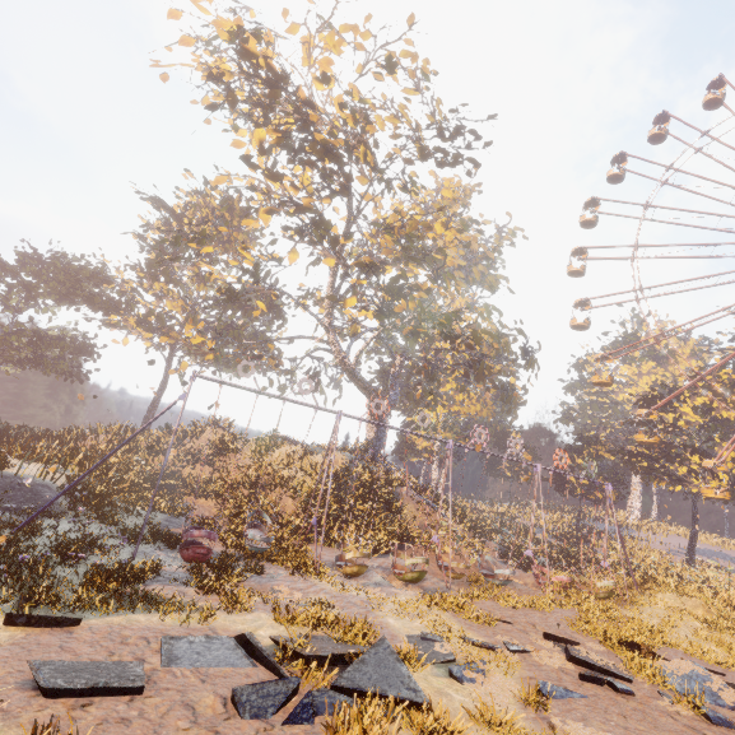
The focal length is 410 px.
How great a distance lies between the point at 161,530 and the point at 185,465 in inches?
442

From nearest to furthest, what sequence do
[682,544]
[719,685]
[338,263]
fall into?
[719,685] → [338,263] → [682,544]

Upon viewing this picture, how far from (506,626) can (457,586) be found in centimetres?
638

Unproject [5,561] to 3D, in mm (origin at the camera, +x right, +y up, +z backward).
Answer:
(-8592, -4599, -10018)

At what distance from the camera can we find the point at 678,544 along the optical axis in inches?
2007

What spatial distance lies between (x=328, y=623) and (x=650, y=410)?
31463mm

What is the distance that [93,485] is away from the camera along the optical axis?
62.1ft

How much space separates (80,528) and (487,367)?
1240 inches

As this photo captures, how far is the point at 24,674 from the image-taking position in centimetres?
645

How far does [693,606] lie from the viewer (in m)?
22.1

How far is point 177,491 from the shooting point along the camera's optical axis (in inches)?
986

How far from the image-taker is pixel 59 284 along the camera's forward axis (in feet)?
140

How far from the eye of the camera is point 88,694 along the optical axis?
245 inches

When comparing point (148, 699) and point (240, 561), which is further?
point (240, 561)

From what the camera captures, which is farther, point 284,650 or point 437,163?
point 437,163

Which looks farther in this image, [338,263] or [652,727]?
[338,263]

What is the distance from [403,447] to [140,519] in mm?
49783

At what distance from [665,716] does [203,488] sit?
72.9ft

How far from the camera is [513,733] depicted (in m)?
7.37

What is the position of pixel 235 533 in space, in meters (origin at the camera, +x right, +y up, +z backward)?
(-5.87, -7.36, -18.44)

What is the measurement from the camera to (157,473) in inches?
1024

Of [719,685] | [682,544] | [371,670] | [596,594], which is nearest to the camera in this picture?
[371,670]

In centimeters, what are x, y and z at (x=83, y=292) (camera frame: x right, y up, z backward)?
(-3087, 823, -4517)
